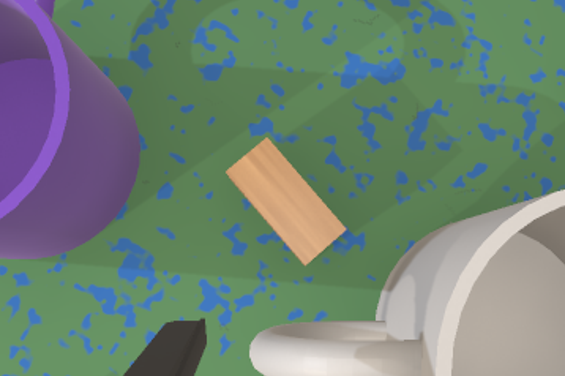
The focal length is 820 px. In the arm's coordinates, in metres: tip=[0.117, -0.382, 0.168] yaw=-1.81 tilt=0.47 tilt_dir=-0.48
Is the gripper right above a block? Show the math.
Block: at (286, 201)
Where the gripper would land: (391, 303)
Offset right in the picture ≈ -0.033 m
Offset up in the picture ≈ 0.031 m
Picture right, in the arm's axes = (cos(yaw), sin(yaw)) = (cos(-1.81), sin(-1.81)) = (-0.237, -0.972)
Picture up, in the arm's axes = (-sin(yaw), cos(yaw)) = (0.972, -0.237)
Move = offset right × picture right + offset up × picture up = -0.033 × (-0.237, -0.972) + 0.031 × (0.972, -0.237) = (0.038, 0.025) m
Goal = tip + move = (0.117, -0.382) + (0.038, 0.025) = (0.155, -0.357) m
Length of the move = √(0.038² + 0.025²) = 0.045 m
Lined up (within 0.02 m)? 0.045 ≥ 0.02, so no
